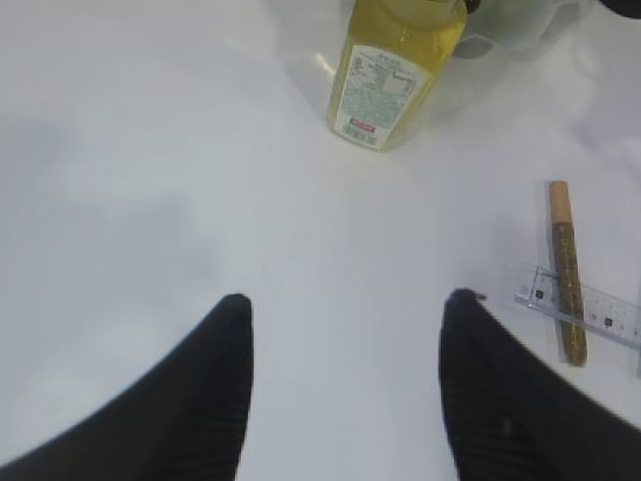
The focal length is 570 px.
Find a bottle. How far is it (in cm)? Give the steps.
Position in the image: (408, 19)
Opposite edges: (353, 10), (457, 41)
Apparent size = sqrt((457 - 353)^2 + (41 - 10)^2) = 109 px
Physical size: about 5.8 cm
Depth = focal length * physical size / apparent size = 570 * 5.8 / 109 = 30.3 cm
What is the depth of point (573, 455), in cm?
6.6
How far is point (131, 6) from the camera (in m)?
0.440
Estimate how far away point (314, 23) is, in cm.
45.6
